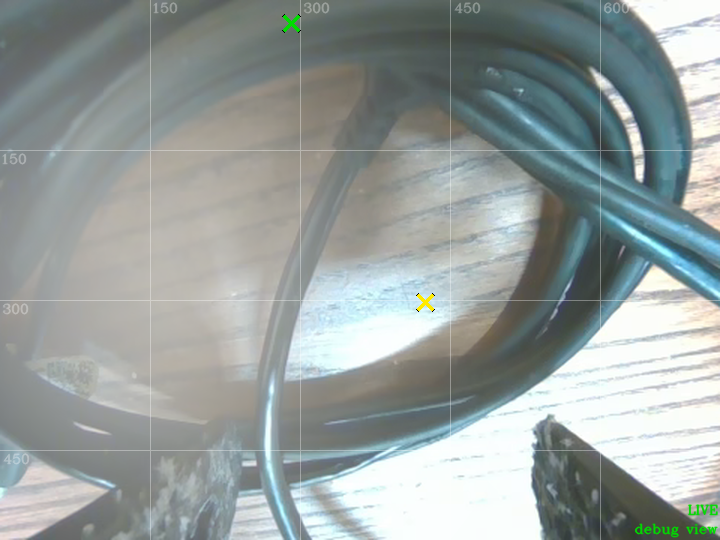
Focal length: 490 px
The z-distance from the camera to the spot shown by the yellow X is 10 cm.
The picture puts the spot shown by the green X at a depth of 6 cm.
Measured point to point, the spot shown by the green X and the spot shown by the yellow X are 6 cm apart.
